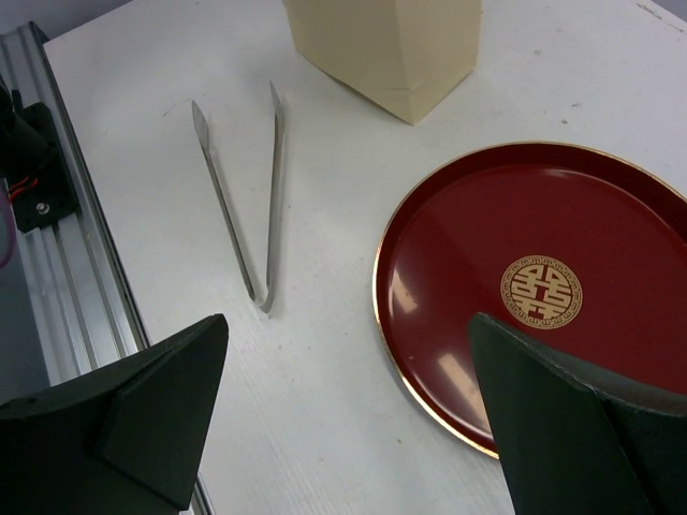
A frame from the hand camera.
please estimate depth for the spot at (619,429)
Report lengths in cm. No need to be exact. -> Approximately 7 cm
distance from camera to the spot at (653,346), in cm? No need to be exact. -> Approximately 35 cm
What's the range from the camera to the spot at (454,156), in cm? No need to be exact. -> Approximately 46 cm
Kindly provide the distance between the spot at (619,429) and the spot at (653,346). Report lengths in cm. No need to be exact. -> Approximately 35 cm
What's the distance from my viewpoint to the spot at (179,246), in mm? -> Approximately 453 mm
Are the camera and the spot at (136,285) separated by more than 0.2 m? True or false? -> True
